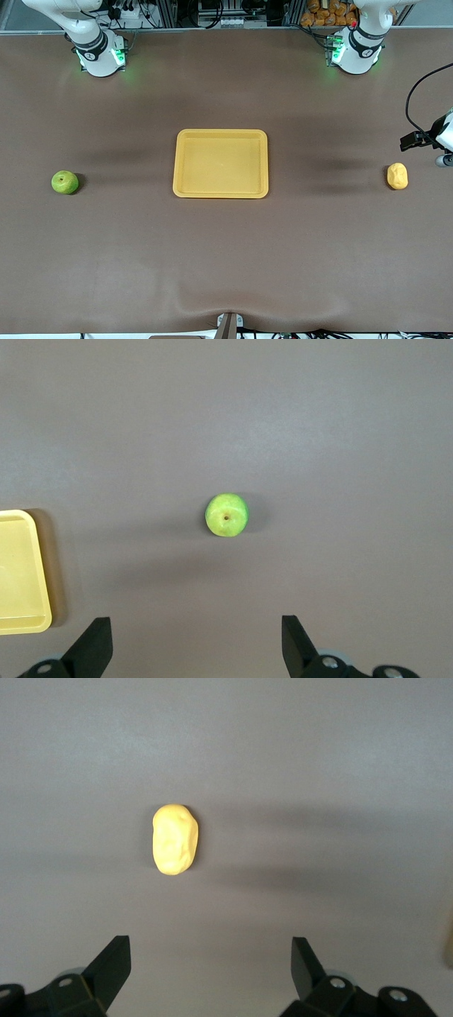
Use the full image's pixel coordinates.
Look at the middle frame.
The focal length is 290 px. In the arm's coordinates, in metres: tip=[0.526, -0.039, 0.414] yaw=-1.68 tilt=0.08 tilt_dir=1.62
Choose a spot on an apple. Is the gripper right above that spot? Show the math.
Apple: at (226, 515)
Going straight down, the gripper lands at: (224, 524)
Error right in the picture ≈ 0.004 m
Error up in the picture ≈ 0.018 m
Picture right, in the arm's axes = (cos(yaw), sin(yaw)) = (cos(-1.68), sin(-1.68)) = (-0.109, -0.994)
Picture up, in the arm's axes = (-sin(yaw), cos(yaw)) = (0.994, -0.109)
Move = error right * picture right + error up * picture up = 0.004 * (-0.109, -0.994) + 0.018 * (0.994, -0.109) = (0.017, -0.006) m
Target = tip + move = (0.526, -0.039) + (0.017, -0.006) = (0.543, -0.045) m
Length of the move = sqrt(0.017^2 + (-0.006)^2) = 0.018 m
Lined up (within 0.02 m)? 0.018 < 0.02, so yes
